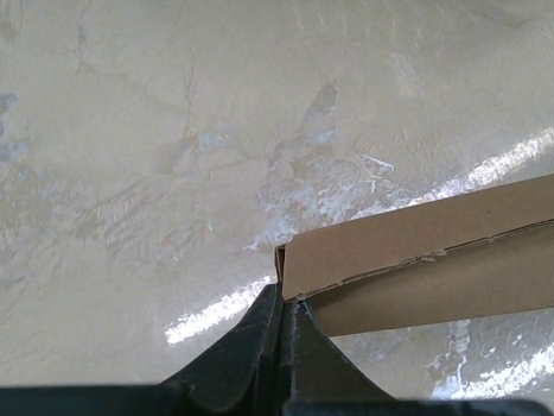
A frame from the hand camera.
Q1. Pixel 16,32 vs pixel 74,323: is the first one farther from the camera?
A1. yep

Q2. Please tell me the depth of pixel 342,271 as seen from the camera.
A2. 13.2 centimetres

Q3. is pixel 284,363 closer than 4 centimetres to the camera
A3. nope

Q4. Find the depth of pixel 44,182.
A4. 33.6 centimetres

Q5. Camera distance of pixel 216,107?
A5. 31.4 centimetres

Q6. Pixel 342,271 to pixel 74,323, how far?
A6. 24.5 centimetres

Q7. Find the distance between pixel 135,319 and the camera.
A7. 30.3 centimetres

